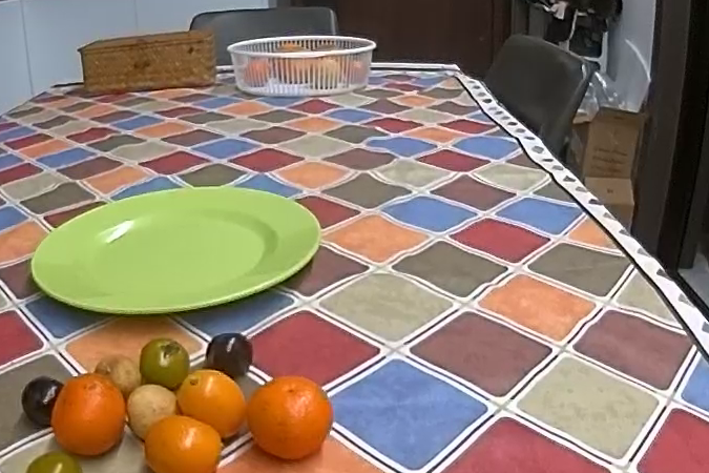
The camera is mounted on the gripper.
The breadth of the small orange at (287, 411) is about 38 mm.
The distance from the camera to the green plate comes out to 497 mm.
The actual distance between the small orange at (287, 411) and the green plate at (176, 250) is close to 244 mm.
